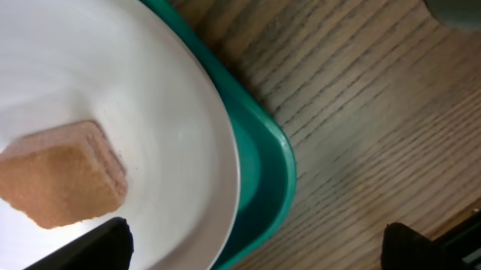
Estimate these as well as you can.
Centering the claw on the plate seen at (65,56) means moving it 76 mm to the left and 40 mm up.
The plate lies ahead of the gripper tips, along the gripper axis, by 54 mm.
